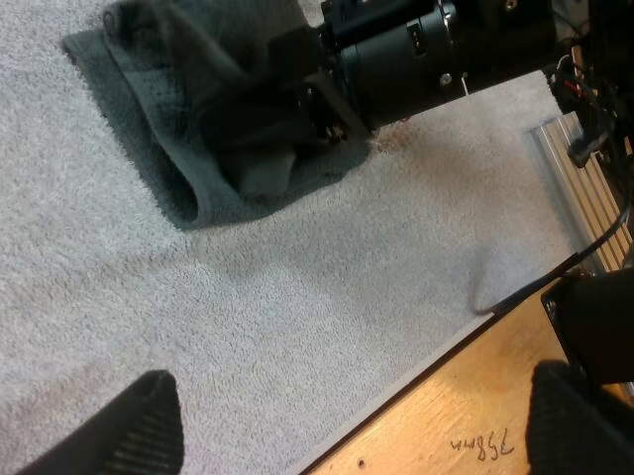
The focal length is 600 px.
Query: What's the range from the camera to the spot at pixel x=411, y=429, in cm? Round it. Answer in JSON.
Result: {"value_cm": 40}
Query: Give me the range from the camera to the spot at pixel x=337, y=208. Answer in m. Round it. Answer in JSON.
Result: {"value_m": 0.41}
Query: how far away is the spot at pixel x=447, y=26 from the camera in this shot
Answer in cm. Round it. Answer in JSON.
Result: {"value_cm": 26}
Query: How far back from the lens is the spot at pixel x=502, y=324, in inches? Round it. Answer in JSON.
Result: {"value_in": 19}
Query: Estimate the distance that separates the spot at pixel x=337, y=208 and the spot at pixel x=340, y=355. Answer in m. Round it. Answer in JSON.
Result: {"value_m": 0.10}
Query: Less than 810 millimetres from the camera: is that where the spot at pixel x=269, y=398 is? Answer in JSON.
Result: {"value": true}
